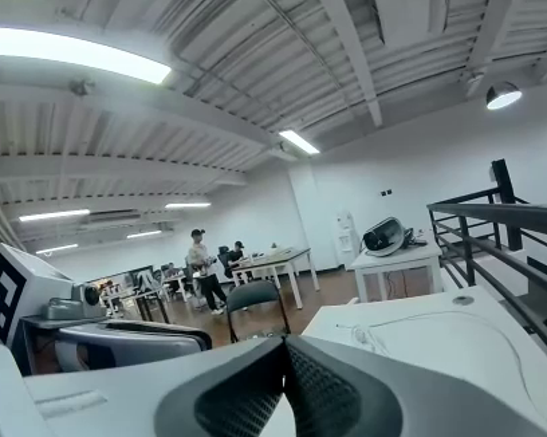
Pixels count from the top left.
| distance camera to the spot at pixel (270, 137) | 340 cm |
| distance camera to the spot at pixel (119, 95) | 148 cm |
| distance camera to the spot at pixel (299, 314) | 239 cm |
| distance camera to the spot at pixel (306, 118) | 332 cm |
